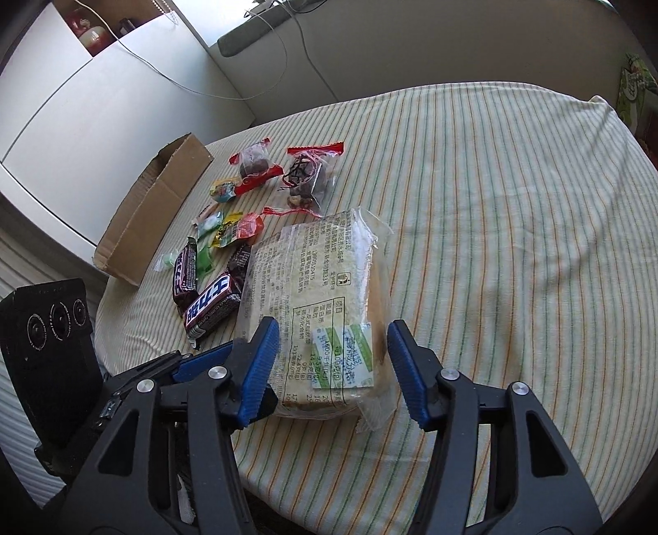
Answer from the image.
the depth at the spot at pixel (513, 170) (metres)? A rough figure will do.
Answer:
Around 0.15 m.
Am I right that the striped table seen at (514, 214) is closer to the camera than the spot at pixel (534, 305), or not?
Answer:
No.
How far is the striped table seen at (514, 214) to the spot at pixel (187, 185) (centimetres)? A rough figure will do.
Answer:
Around 41 cm.
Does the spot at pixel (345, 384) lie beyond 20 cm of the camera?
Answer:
No.
